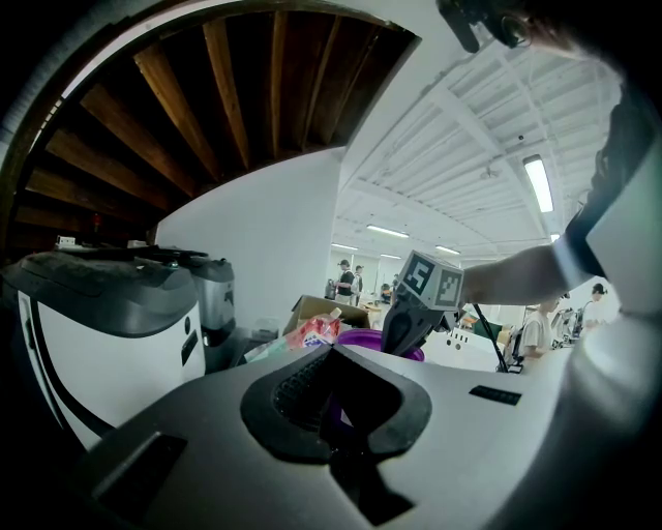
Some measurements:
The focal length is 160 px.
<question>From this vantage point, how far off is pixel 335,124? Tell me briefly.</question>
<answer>The z-distance from the camera to pixel 335,124 is 1.12 m.</answer>
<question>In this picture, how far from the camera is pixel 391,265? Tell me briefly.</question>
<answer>Pixel 391,265 lies at roughly 5.01 m from the camera.</answer>
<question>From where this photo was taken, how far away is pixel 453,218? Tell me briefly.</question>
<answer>The estimated depth of pixel 453,218 from the camera is 2.79 m.</answer>
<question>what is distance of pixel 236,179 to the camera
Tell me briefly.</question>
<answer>From where the picture was taken, pixel 236,179 is about 1.23 m away.</answer>
